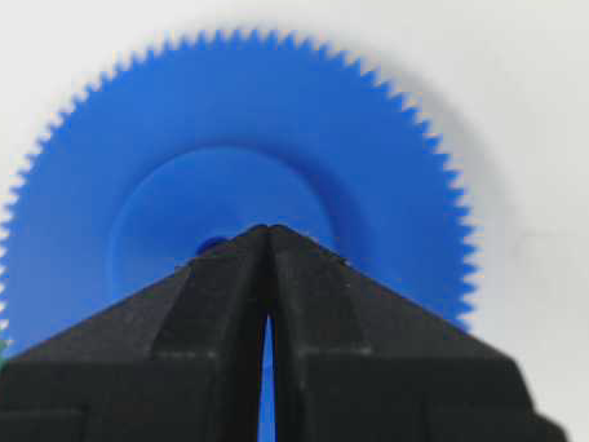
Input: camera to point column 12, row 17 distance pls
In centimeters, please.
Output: 25.5 centimeters.
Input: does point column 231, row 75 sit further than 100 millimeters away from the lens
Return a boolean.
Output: True
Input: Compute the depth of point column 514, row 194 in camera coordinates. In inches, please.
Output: 9.1 inches.
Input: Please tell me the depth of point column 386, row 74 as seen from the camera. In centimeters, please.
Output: 23.7 centimeters.
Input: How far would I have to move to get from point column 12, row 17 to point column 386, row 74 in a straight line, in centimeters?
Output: 11.6 centimeters.
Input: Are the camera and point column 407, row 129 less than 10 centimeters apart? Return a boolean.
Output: False
